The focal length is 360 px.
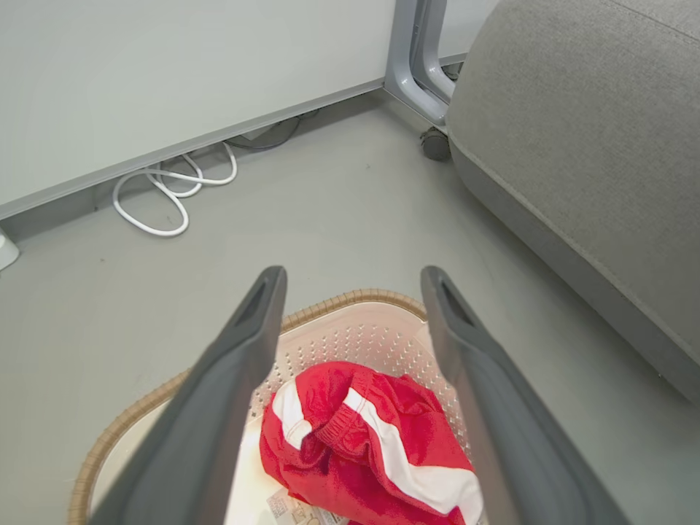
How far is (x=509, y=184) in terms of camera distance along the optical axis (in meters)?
0.445

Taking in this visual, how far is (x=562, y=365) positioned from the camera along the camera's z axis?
1.466 feet

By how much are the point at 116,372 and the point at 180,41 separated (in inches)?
15.76

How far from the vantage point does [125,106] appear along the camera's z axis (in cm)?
44.3

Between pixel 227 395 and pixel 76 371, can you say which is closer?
pixel 227 395

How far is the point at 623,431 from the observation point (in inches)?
15.87

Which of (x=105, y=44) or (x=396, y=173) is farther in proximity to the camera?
(x=396, y=173)

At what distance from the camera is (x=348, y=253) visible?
529mm

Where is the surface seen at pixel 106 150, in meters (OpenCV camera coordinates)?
(-0.321, -0.148, 0.469)

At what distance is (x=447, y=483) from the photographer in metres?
0.286

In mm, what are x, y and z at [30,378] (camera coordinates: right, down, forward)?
(-365, 132, 409)

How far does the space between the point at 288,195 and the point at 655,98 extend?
47.5 centimetres

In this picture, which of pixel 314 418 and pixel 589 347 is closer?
pixel 314 418

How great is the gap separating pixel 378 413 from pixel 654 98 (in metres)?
0.362

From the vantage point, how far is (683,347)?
33.3 centimetres

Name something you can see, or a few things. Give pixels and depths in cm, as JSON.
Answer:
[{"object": "seat", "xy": [627, 146], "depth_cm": 30.9}, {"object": "basket", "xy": [351, 296], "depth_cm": 30.9}]

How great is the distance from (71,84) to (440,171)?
54.1 centimetres

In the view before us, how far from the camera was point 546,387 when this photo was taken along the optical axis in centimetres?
43.1
